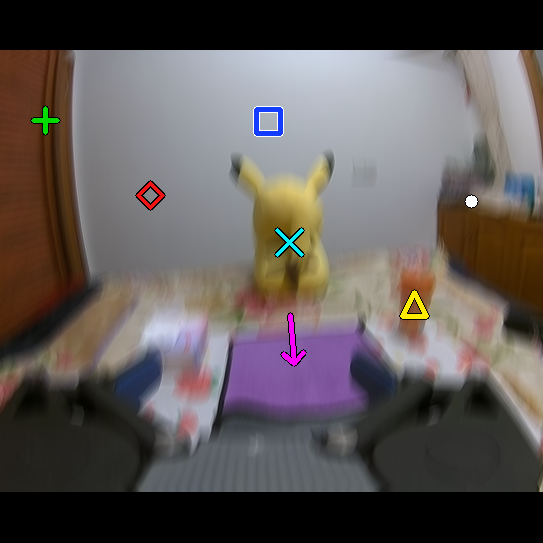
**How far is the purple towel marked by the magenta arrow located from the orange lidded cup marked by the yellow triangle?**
approx 27.3 centimetres

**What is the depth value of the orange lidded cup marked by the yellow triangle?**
Its depth is about 54.6 centimetres.

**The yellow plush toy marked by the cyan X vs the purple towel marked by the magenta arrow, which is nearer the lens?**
Closer: the purple towel

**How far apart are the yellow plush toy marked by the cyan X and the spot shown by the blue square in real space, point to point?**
118.3 centimetres

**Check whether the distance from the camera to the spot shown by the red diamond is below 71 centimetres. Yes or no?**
No.

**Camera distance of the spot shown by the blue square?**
The depth is 167.6 centimetres.

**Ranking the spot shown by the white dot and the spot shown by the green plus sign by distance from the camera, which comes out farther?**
The spot shown by the white dot, I'd say.

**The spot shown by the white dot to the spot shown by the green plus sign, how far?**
It comes to 218.1 centimetres.

